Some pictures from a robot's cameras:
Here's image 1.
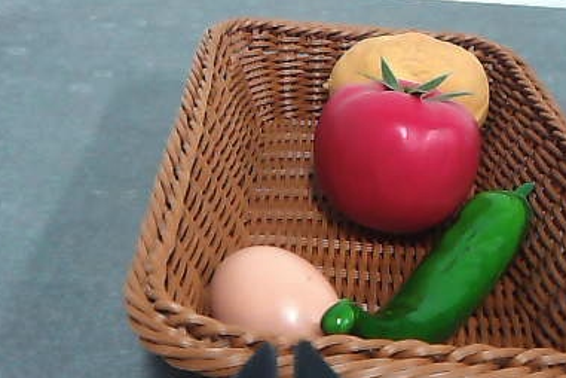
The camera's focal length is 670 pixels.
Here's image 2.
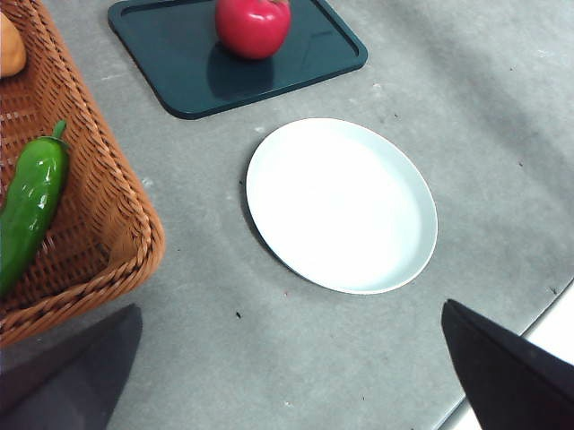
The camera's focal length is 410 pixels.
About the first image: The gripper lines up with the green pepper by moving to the right.
